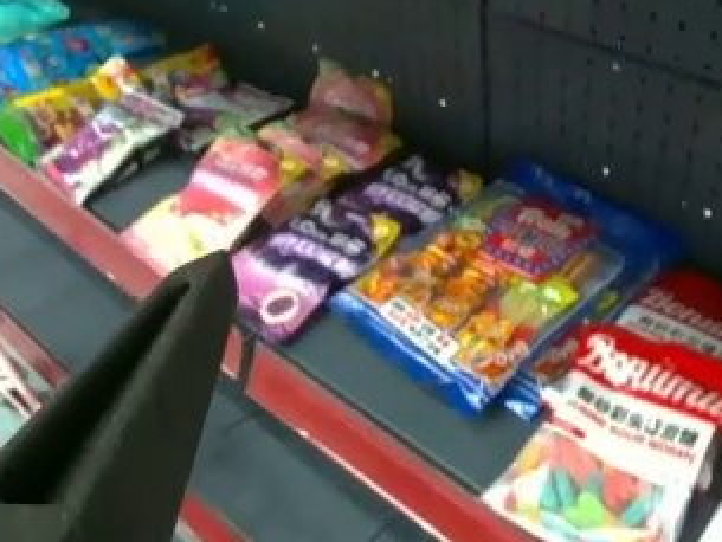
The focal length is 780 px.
estimated depth of the spot at pixel (x=616, y=498): 454 mm
estimated depth of the spot at pixel (x=623, y=207): 656 mm
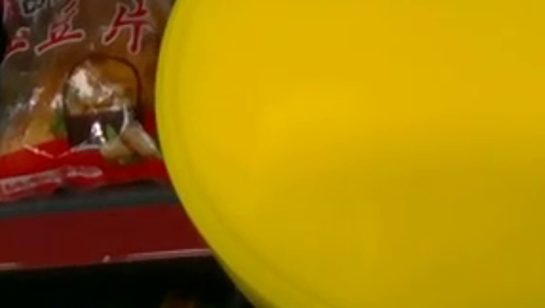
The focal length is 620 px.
estimated depth of the spot at pixel (x=14, y=202): 497 mm
estimated depth of the spot at pixel (x=120, y=71): 492 mm
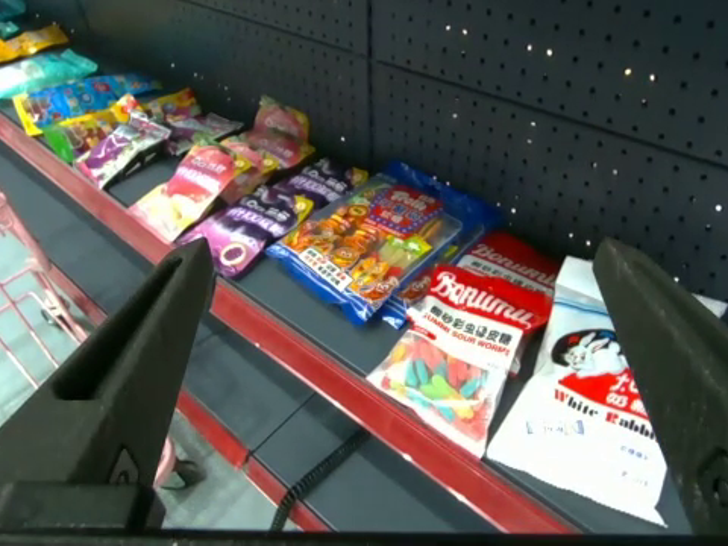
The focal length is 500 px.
estimated depth of the candy bags near (x=379, y=235): 586 mm
estimated depth of the spot at pixel (x=263, y=170): 716 mm
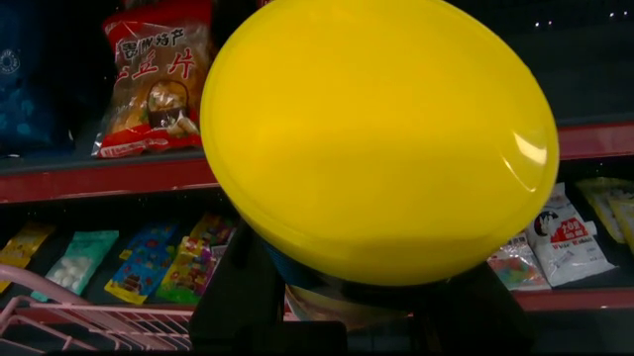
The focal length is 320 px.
estimated depth of the cart near (x=90, y=322): 539 mm
estimated depth of the spot at pixel (x=198, y=234): 832 mm
